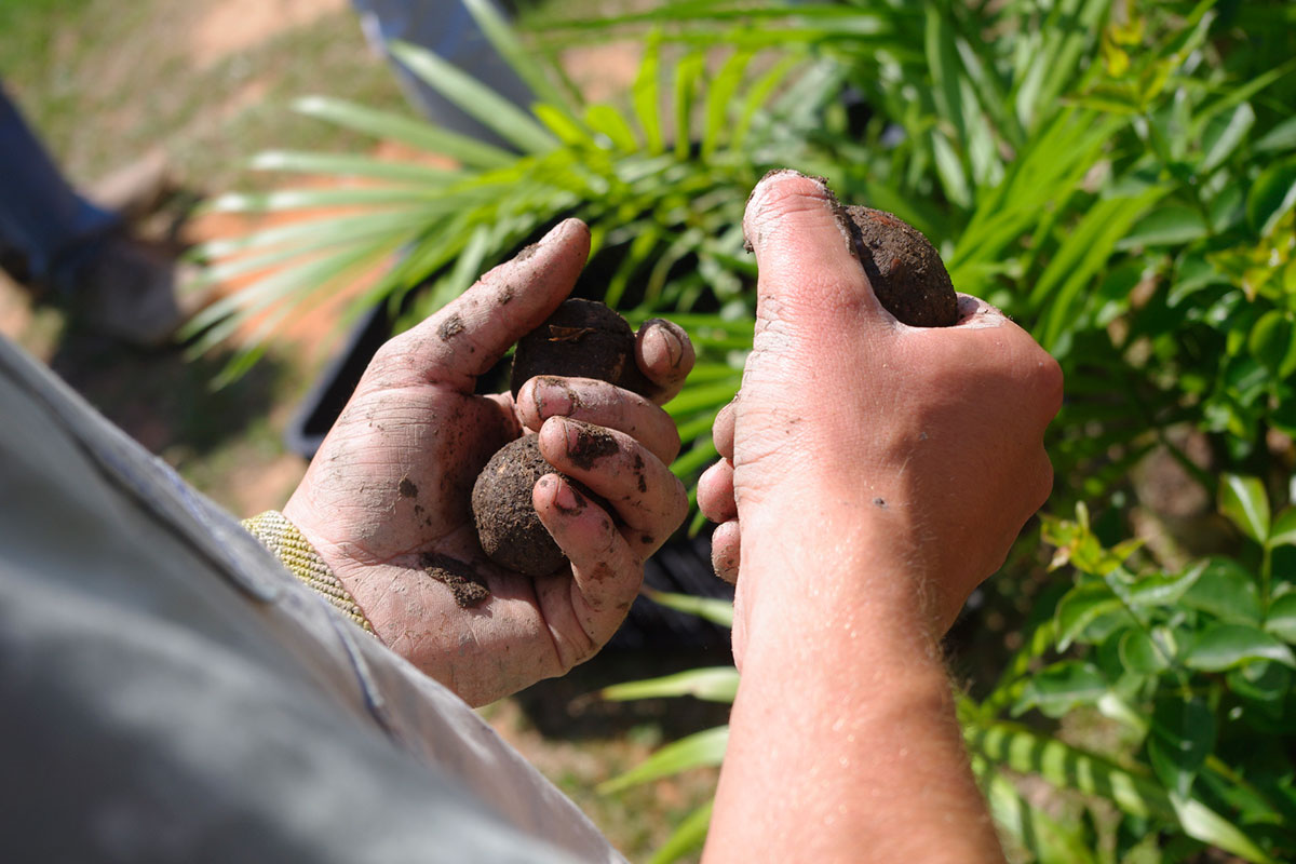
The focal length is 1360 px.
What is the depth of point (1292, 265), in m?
0.487
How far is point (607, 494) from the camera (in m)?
0.483
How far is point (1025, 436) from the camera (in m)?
0.428
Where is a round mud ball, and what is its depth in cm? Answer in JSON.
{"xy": [581, 348], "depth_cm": 52.0}
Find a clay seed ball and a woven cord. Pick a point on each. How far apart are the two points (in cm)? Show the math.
Clay seed ball: pixel (516, 509), depth ≈ 49.5 cm
Woven cord: pixel (304, 561), depth ≈ 48.5 cm
Gap in the image plane ≈ 7.7 cm
Depth gap = 49.5 - 48.5 = 1.0 cm
Straight-line distance = √(gap in the image plane² + depth gap²) = √(7.7² + 1.0²) = 7.8 cm
